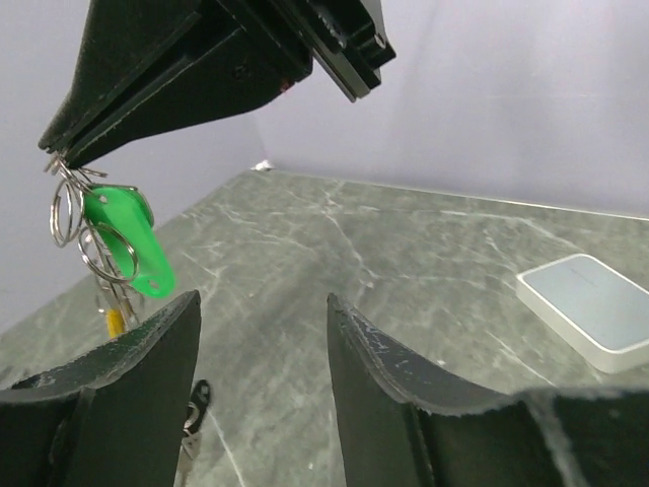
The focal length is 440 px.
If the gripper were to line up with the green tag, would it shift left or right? Left.
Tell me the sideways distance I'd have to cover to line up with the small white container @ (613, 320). Right by 255 mm.
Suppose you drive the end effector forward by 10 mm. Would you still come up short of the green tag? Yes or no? Yes.
